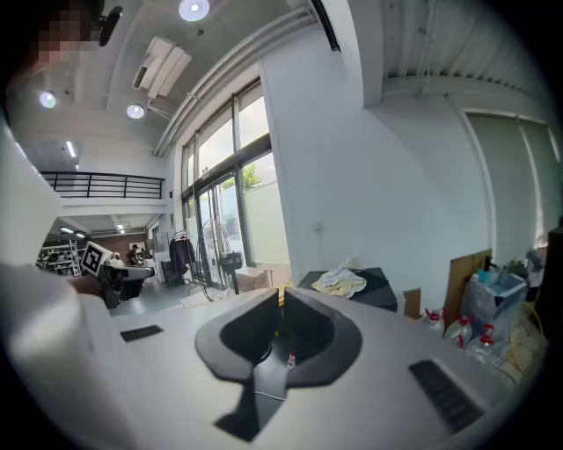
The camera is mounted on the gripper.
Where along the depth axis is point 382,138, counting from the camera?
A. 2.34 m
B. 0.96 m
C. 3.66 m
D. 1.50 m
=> B
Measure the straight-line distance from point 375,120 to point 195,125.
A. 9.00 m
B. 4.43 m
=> B
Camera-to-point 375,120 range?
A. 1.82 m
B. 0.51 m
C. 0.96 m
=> C
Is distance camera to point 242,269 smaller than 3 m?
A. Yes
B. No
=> A
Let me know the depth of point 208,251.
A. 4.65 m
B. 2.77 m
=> B
